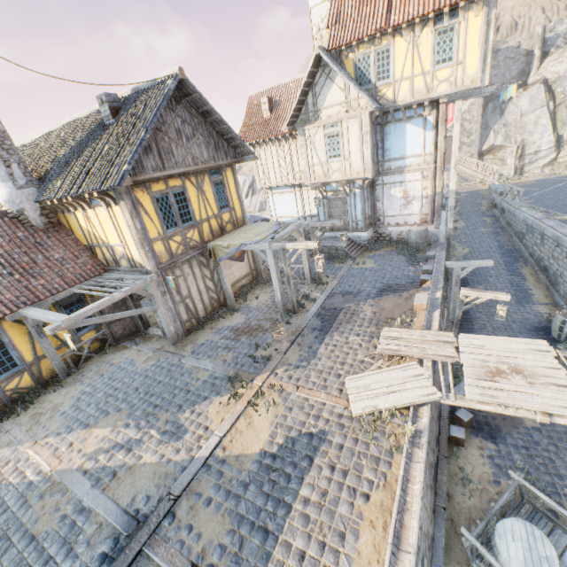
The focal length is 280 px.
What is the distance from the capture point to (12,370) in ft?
30.0

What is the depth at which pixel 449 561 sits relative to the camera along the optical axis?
659cm

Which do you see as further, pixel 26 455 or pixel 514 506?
pixel 26 455

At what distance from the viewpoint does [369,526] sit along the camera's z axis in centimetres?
477

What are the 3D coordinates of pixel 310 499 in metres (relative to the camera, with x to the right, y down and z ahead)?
(0.50, 4.03, 5.30)

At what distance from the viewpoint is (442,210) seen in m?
17.9

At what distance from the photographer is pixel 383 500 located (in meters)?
5.08

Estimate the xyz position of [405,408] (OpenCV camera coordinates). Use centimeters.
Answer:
(287, 295, 667)

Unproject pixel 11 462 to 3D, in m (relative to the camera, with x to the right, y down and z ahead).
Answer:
(-6.96, 4.59, 7.25)

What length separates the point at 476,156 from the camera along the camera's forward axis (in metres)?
41.1

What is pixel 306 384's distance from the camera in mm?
7914

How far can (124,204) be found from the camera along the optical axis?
890 centimetres

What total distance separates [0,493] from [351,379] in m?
8.71

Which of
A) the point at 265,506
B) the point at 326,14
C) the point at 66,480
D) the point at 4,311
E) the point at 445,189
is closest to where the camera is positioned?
the point at 265,506

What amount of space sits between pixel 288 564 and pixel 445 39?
57.5ft

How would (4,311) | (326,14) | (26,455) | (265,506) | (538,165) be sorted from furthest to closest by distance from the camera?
(538,165), (326,14), (4,311), (26,455), (265,506)

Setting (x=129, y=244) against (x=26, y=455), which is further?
(x=129, y=244)

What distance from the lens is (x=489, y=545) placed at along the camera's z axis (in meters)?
6.19

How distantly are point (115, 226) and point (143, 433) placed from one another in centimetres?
664

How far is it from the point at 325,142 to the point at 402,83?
4.23m

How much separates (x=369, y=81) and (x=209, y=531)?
17.3 m

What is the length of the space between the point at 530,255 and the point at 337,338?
1524 cm

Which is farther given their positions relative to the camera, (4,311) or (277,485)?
(4,311)
